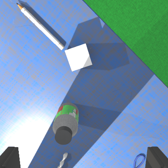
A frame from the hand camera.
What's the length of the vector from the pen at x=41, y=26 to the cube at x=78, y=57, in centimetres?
About 10.0 centimetres
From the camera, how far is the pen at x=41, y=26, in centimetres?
About 30.2 centimetres
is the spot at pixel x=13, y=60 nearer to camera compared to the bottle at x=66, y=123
No
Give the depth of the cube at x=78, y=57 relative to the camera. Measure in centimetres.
About 28.7 centimetres
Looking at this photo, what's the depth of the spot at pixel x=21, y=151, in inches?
About 15.2 inches
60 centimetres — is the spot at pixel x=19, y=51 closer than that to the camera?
Yes
